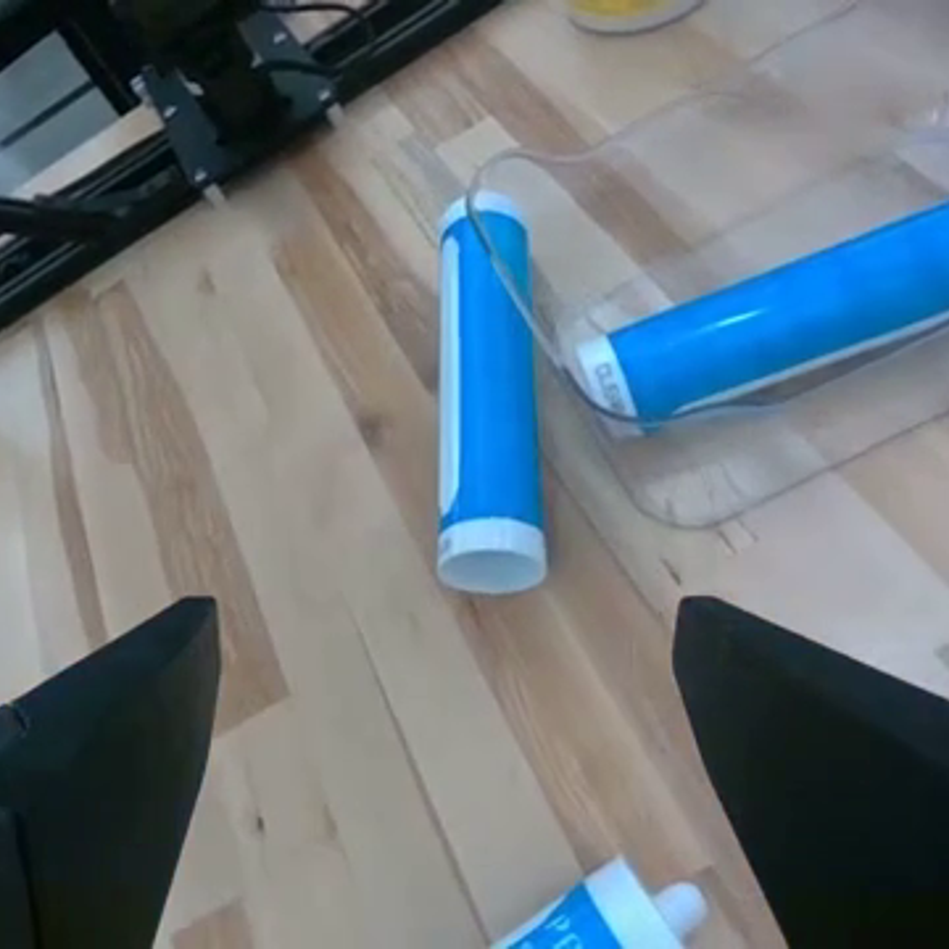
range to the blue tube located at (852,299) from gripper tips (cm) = 32.4
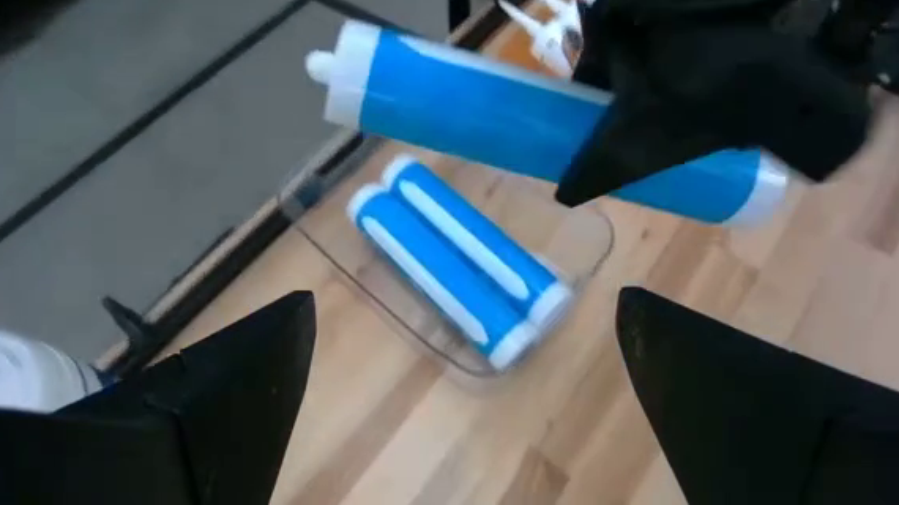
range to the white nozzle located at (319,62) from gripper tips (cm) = 17.1
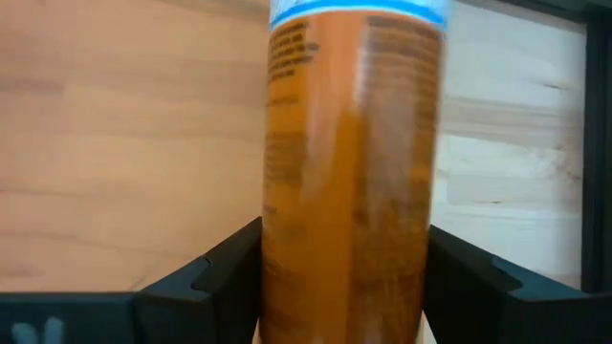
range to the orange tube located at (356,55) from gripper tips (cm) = 6.4
